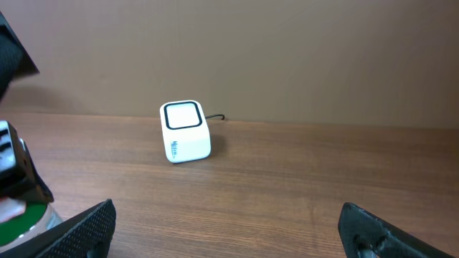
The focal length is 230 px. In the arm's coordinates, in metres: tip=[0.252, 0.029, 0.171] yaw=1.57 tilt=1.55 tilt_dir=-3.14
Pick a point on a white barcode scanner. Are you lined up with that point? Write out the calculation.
White barcode scanner: pixel (183, 124)
Spot straight below the gripper: below the image
Error right in the image ~ -0.090 m
Error up in the image ~ 0.350 m
Image right, in the arm's axes = (cos(yaw), sin(yaw)) = (cos(1.57), sin(1.57)) = (0.001, 1.000)
Image up, in the arm's axes = (-sin(yaw), cos(yaw)) = (-1.000, 0.001)
Move = error right * image right + error up * image up = -0.090 * (0.001, 1.000) + 0.350 * (-1.000, 0.001) = (-0.350, -0.090) m
Goal = tip + move = (0.252, 0.029) + (-0.350, -0.090) = (-0.098, -0.061) m
Length of the move = sqrt((-0.350)**2 + (-0.090)**2) = 0.361 m
Lined up (within 0.02 m)? 0.361 >= 0.02, so no
